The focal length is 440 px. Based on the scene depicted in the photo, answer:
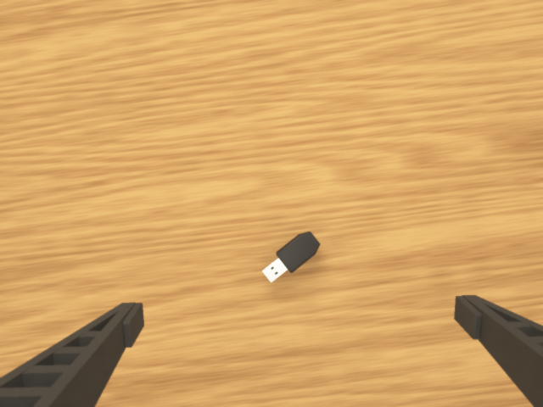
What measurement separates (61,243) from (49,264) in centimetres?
1.4

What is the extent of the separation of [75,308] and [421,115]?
0.228 meters

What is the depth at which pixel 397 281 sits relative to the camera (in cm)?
25.2

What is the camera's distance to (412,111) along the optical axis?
0.840 ft

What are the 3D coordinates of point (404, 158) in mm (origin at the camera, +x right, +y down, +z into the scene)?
(77, -26, 255)

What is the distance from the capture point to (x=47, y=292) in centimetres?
25.3

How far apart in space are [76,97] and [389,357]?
9.21 inches

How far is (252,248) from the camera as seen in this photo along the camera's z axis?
0.254m

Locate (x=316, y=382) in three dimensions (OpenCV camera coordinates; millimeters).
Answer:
(25, 102, 251)

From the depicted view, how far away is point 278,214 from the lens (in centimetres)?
25.4

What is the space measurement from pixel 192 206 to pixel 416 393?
6.51 inches

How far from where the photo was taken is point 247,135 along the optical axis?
0.256 meters

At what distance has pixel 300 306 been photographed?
25.2cm

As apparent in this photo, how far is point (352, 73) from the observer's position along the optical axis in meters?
0.257
